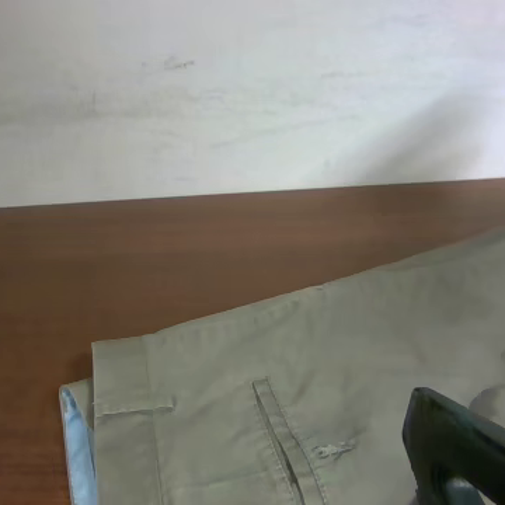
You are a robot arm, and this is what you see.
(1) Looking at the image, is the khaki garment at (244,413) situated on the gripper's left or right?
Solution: right
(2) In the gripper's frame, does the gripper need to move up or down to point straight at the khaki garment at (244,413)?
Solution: down
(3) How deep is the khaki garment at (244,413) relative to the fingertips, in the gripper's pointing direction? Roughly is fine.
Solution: around 0.16 meters
